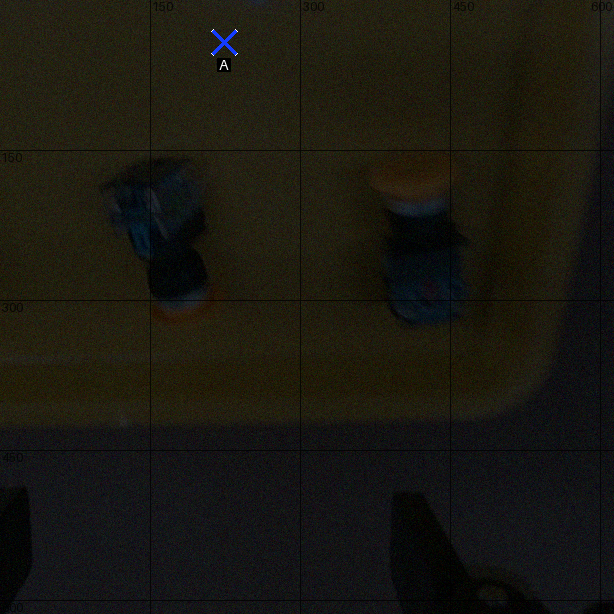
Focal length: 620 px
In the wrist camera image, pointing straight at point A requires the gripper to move up.
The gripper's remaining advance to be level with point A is 0.130 m.
